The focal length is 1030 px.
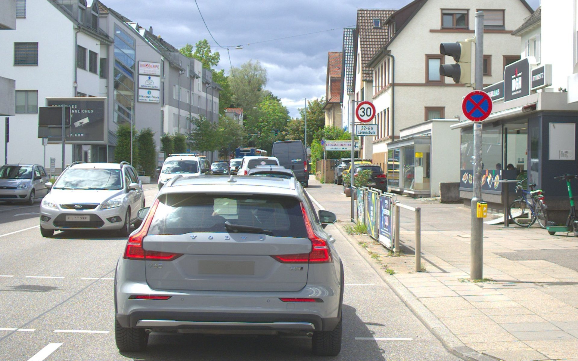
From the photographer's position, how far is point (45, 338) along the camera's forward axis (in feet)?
30.2

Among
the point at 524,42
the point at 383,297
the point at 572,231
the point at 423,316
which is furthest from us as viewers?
the point at 524,42

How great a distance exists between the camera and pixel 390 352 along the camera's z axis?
892 centimetres

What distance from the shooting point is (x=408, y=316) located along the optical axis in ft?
36.2

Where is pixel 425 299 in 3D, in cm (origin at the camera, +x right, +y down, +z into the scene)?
(163, 143, 1212)

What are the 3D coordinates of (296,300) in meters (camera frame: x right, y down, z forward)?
(0.07, 0.90, 7.56)

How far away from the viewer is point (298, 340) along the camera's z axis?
8284 millimetres

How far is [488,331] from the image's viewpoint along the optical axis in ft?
32.1

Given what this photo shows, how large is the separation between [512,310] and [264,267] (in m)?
4.38

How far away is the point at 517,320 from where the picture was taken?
10.4m

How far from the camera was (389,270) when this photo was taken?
601 inches

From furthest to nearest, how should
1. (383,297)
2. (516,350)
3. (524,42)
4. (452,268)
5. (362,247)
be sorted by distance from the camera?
1. (524,42)
2. (362,247)
3. (452,268)
4. (383,297)
5. (516,350)

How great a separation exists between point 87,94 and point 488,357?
6415 centimetres

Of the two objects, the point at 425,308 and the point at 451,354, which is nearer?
the point at 451,354

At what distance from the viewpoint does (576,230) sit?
2099 centimetres

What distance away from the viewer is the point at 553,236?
21344mm

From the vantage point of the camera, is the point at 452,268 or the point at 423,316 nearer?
the point at 423,316

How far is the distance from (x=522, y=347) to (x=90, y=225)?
43.8 ft

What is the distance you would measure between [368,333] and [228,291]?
9.00ft

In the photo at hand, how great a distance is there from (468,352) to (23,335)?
3968mm

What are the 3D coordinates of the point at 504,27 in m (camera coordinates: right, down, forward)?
(11.90, -8.14, 56.43)

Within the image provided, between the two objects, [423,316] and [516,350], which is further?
[423,316]

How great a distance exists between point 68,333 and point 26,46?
222 ft
